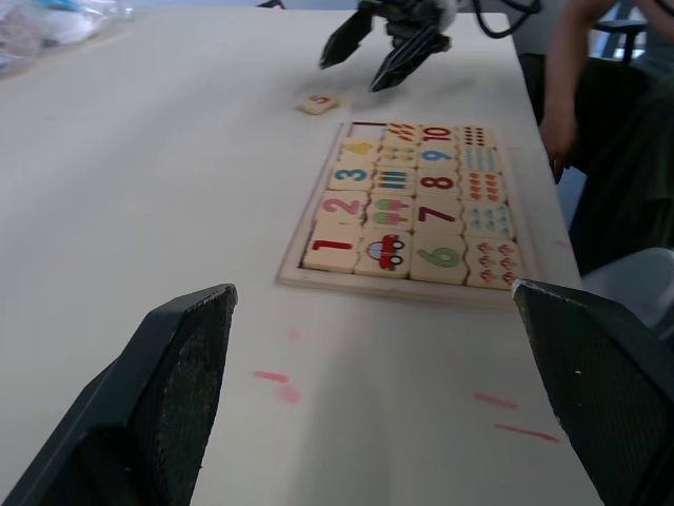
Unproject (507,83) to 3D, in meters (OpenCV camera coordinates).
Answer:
(0.177, -0.177, 0.431)

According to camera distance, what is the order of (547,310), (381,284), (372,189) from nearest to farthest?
(547,310)
(381,284)
(372,189)

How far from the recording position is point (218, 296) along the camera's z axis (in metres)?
0.090

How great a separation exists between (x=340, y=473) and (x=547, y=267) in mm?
153

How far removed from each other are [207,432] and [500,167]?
0.276 meters

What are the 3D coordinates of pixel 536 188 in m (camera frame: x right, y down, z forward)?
(0.135, -0.044, 0.280)

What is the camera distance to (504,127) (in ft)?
1.158

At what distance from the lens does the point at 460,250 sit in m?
0.228

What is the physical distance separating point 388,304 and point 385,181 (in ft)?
0.357

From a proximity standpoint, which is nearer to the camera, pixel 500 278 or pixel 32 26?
pixel 500 278

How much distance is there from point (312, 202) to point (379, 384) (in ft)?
0.443

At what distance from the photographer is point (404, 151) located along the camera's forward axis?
31.6 cm

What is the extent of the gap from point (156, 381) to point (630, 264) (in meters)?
0.463

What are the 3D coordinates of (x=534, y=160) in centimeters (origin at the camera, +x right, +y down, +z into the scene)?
(14.7, -6.8, 30.8)

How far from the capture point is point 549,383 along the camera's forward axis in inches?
3.43

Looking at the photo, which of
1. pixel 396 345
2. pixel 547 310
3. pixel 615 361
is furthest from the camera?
pixel 396 345

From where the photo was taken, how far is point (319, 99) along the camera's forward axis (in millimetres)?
404

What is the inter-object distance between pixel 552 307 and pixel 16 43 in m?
0.684

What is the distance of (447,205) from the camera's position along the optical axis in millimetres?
260

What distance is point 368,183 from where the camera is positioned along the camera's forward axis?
28.1 centimetres

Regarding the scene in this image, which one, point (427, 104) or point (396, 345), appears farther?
point (427, 104)

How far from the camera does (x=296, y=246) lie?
237 mm

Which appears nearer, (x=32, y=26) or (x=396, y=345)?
(x=396, y=345)
